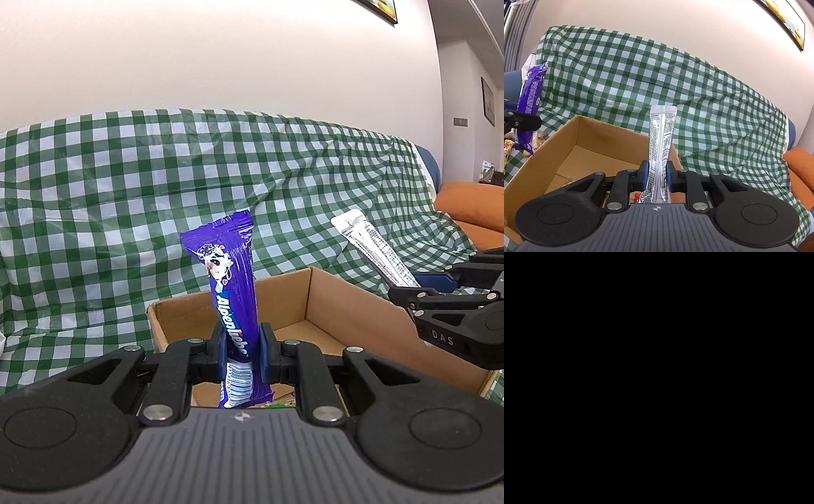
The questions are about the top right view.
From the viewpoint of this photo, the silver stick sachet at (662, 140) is 162mm away.
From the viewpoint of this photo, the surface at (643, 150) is 408mm away.
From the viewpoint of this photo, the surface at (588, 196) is 61mm away.
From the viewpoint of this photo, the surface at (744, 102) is 709mm away.
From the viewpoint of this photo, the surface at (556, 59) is 485mm away.
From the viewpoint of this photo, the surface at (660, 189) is 118mm away.
